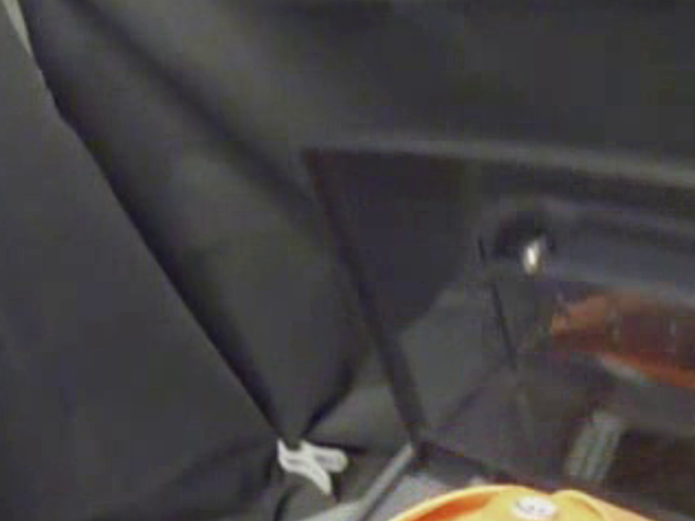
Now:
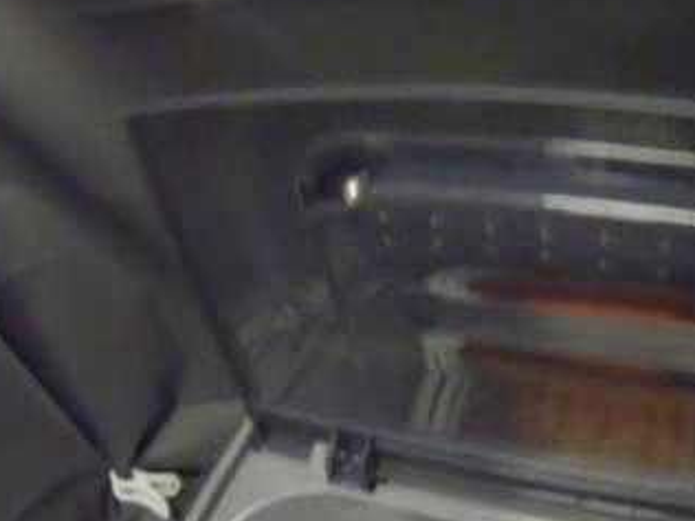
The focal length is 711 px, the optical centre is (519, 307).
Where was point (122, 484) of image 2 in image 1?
[288, 455]
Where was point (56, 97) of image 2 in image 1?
[252, 84]
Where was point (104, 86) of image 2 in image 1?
[302, 78]
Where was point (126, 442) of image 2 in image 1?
[298, 416]
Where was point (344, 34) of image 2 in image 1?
[550, 44]
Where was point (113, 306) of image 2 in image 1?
[304, 288]
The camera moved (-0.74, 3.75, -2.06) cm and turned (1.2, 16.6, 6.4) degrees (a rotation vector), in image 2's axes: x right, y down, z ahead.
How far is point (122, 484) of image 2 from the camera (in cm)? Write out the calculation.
In image 1: (288, 455)
Lens distortion: too large to triangulate
Estimated depth ≈ 104.2 cm
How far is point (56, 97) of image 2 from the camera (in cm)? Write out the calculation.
In image 1: (252, 84)
Lens distortion: too large to triangulate
Estimated depth ≈ 58.8 cm
